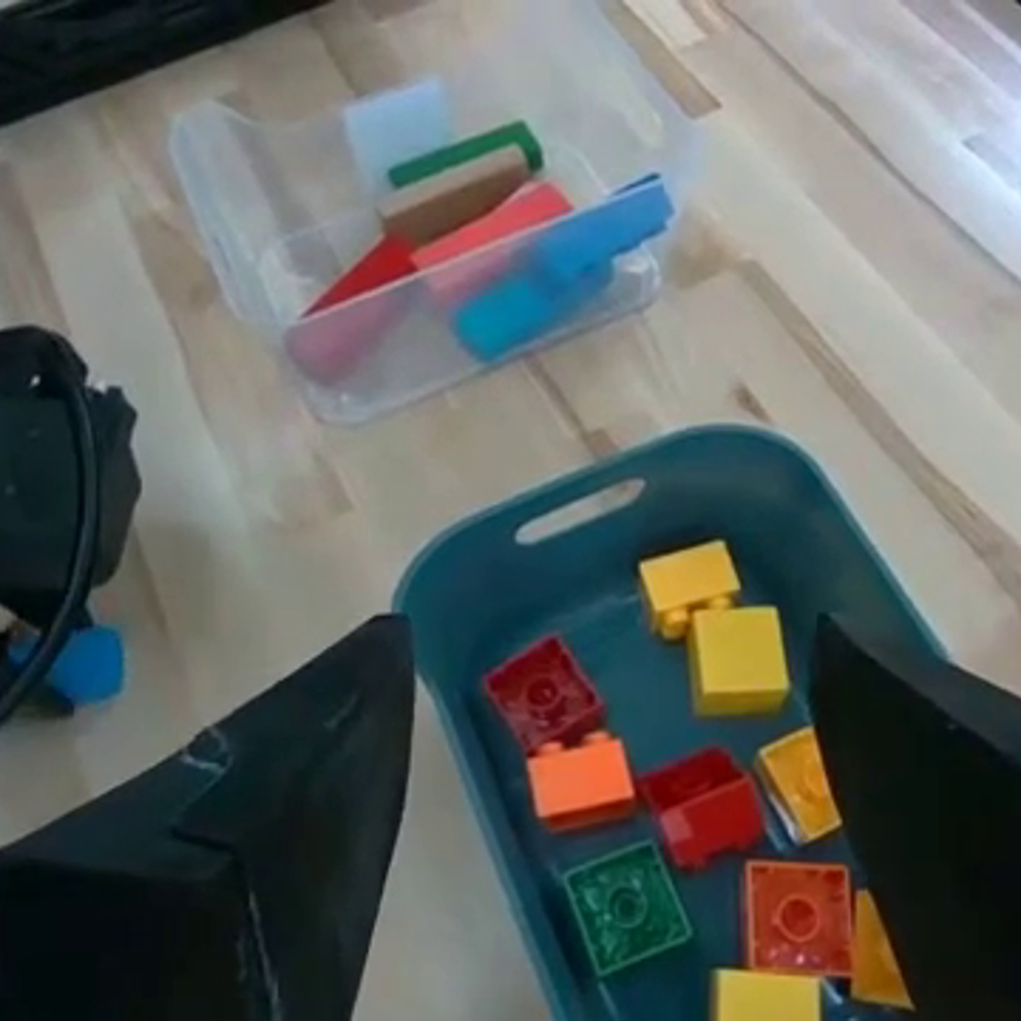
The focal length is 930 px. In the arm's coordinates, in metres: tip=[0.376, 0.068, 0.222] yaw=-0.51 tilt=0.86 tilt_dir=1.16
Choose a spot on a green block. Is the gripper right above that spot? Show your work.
Green block: pixel (622, 891)
Where the gripper would land: (650, 874)
Gap right in the picture ≈ -0.010 m
Gap up in the picture ≈ -0.005 m
Picture right, in the arm's axes = (cos(yaw), sin(yaw)) = (cos(-0.51), sin(-0.51)) = (0.873, -0.488)
Picture up, in the arm's axes = (-sin(yaw), cos(yaw)) = (0.488, 0.873)
Move = gap right × picture right + gap up × picture up = -0.010 × (0.873, -0.488) + (-0.005) × (0.488, 0.873) = (-0.011, 0.001) m
Goal = tip + move = (0.376, 0.068) + (-0.011, 0.001) = (0.365, 0.069) m
Distance to move = √((-0.011)² + 0.001²) = 0.011 m
Lined up (within 0.02 m)? 0.011 < 0.02, so yes
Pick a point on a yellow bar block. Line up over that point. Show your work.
Yellow bar block: pixel (792, 775)
Where the gripper would land: (650, 874)
Gap right in the picture ≈ 0.048 m
Gap up in the picture ≈ 0.030 m
Picture right, in the arm's axes = (cos(yaw), sin(yaw)) = (cos(-0.51), sin(-0.51)) = (0.873, -0.488)
Picture up, in the arm's axes = (-sin(yaw), cos(yaw)) = (0.488, 0.873)
Move = gap right × picture right + gap up × picture up = 0.048 × (0.873, -0.488) + 0.030 × (0.488, 0.873) = (0.057, 0.003) m
Goal = tip + move = (0.376, 0.068) + (0.057, 0.003) = (0.433, 0.071) m
Distance to move = √(0.057² + 0.003²) = 0.057 m
Lined up before the move (within 0.02 m)? 0.057 ≥ 0.02, so no
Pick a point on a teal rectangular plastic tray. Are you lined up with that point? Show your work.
Teal rectangular plastic tray: pixel (503, 591)
Where the gripper would land: (650, 874)
Gap right in the picture ≈ -0.046 m
Gap up in the picture ≈ 0.091 m
Picture right, in the arm's axes = (cos(yaw), sin(yaw)) = (cos(-0.51), sin(-0.51)) = (0.873, -0.488)
Picture up, in the arm's axes = (-sin(yaw), cos(yaw)) = (0.488, 0.873)
Move = gap right × picture right + gap up × picture up = -0.046 × (0.873, -0.488) + 0.091 × (0.488, 0.873) = (0.004, 0.102) m
Goal = tip + move = (0.376, 0.068) + (0.004, 0.102) = (0.380, 0.170) m
Distance to move = √(0.004² + 0.102²) = 0.102 m
Lined up (within 0.02 m)? 0.102 ≥ 0.02, so no
